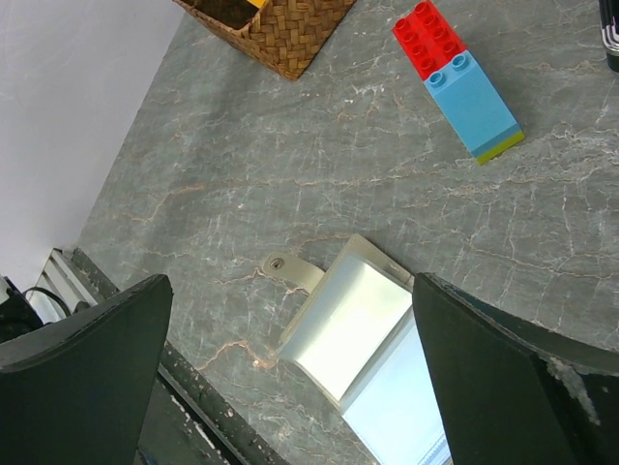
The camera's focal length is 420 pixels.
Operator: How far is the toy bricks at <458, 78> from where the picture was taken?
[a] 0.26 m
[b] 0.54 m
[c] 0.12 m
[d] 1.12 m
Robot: a
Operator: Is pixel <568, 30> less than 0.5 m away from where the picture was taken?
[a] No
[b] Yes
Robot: b
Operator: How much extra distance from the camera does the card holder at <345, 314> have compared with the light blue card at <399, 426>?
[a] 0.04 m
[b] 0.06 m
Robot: a
